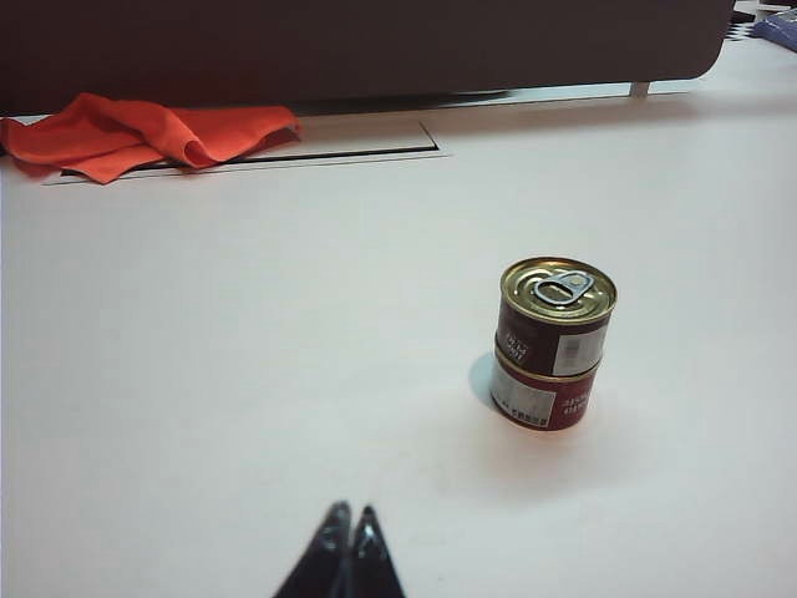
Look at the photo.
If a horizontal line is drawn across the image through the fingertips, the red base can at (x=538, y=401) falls above it.
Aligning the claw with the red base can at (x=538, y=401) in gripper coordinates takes 72 mm right and 102 mm down.
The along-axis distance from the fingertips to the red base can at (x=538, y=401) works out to 158 mm.
